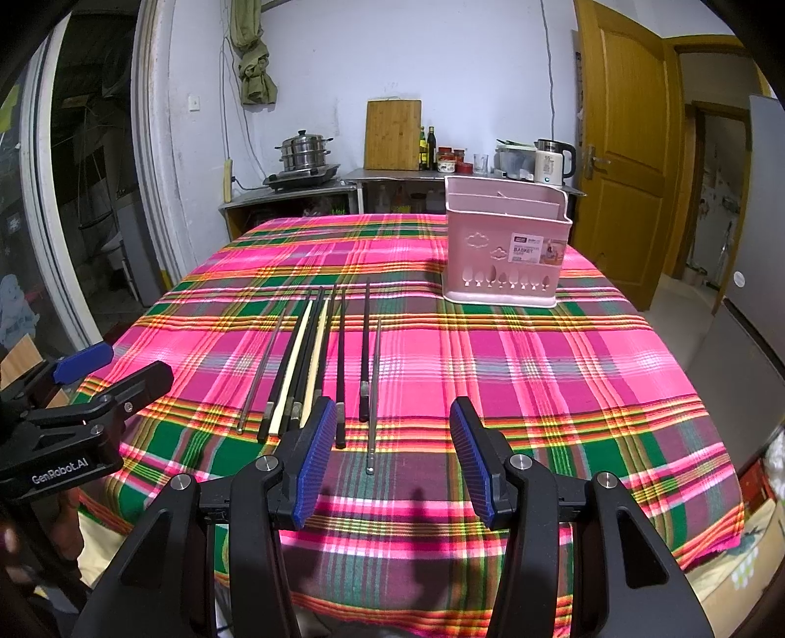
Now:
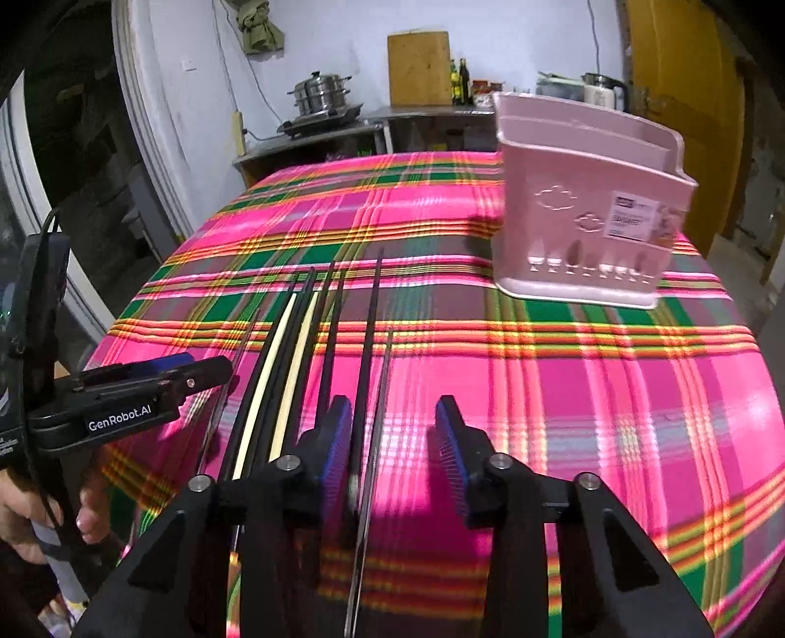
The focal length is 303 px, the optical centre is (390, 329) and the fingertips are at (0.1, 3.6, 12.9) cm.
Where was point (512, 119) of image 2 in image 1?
[455, 197]
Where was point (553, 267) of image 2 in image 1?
[479, 283]
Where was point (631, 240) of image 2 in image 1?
[527, 263]
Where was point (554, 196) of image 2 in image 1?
[476, 239]
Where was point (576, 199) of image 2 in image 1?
[489, 240]
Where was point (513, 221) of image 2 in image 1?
[452, 256]
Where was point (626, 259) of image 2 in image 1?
[527, 275]
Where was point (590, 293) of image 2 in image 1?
[505, 299]
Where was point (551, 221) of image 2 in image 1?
[475, 255]
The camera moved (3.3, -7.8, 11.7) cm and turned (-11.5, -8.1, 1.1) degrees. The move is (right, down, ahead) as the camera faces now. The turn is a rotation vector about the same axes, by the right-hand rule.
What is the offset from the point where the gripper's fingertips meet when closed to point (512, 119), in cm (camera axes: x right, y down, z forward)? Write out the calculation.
In image 1: (455, 197)
Lens distortion: too large to triangulate
Estimated depth ≈ 15.5 cm
Right of the camera ≈ 8.2 cm
Down from the camera ≈ -14.2 cm
Offset = (right, down, depth) - fingertips = (8.2, -14.2, 15.5) - (0.1, 3.6, 12.9) = (8.1, -17.8, 2.6) cm
Between the fingers? no
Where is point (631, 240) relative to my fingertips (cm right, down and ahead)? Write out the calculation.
In image 1: (527, 263)
Lens distortion: too large to triangulate
Estimated depth ≈ 15.0 cm
Right of the camera ≈ 16.3 cm
Down from the camera ≈ -6.0 cm
Offset = (right, down, depth) - fingertips = (16.3, -6.0, 15.0) - (0.1, 3.6, 12.9) = (16.2, -9.6, 2.1) cm
Between the fingers? no
